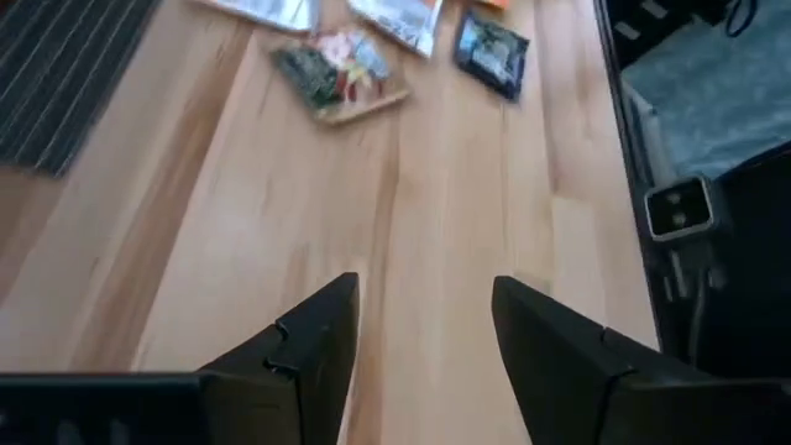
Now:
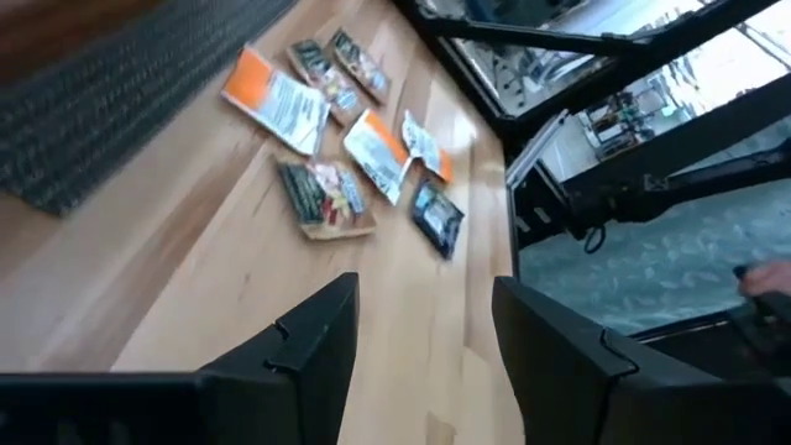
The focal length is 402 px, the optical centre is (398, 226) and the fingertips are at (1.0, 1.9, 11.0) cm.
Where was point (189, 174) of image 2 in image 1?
[178, 92]
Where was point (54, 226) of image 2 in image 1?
[60, 182]
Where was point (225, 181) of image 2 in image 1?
[219, 88]
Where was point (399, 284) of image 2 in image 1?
[456, 143]
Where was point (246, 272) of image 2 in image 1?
[266, 179]
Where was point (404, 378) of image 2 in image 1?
[477, 244]
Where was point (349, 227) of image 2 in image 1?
[376, 98]
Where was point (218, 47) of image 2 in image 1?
out of view
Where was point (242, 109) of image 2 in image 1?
[213, 4]
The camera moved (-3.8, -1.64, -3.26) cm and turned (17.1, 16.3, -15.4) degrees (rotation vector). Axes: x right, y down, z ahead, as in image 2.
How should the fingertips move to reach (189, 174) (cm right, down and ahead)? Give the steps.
In image 1: (178, 92)
Lens distortion: small
Corrected for the turn = (178, 92) rotated by (-17.1, -16.3, 15.4) degrees = (63, 127)
Disparity in x = 63 − 189 = -126 px
Pixels from centre = 63 − 398 = -335 px
Depth = (focal length × move right − pixels from centre × move ahead) / disparity = (402 × (-3.8) − (-335) × (-3.26)) / (-126) = (-1527.6 − 1092.1) / (-126) = -2619.7 / (-126) = 20.8 cm
Right of the camera = (x − centre x) × depth / focal length = (189 − 398) × 20.8 / 402 = -10.8 cm
Down from the camera = (y − centre y) × depth / focal length = (174 − 226) × 20.8 / 402 = -2.7 cm
From the fingertips = (right, down, depth) − fingertips = (-10.8, -2.7, 20.8) − (1.0, 1.9, 11.0) = (-11.8, -4.6, 9.8) cm
If I closed now, would that point be between the fingertips? no
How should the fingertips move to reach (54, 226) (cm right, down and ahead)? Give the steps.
In image 1: (60, 182)
Lens distortion: small
Corrected for the turn = (60, 182) rotated by (-17.1, -16.3, 15.4) degrees = (-169, 171)
Disparity in x = -169 − 54 = -223 px
Pixels from centre = -169 − 398 = -567 px
Depth = (focal length × move right − pixels from centre × move ahead) / disparity = (402 × (-3.8) − (-567) × (-3.26)) / (-223) = (-1527.6 − 1848.42) / (-223) = -3376.02 / (-223) = 15.1 cm
Right of the camera ≈ -13.1 cm
Down from the camera ≈ 0.0 cm
From the fingertips = (right, down, depth) − fingertips = (-13.1, 0.0, 15.1) − (1.0, 1.9, 11.0) = (-14.1, -1.9, 4.1) cm
If I closed now, would that point be between the fingertips? no
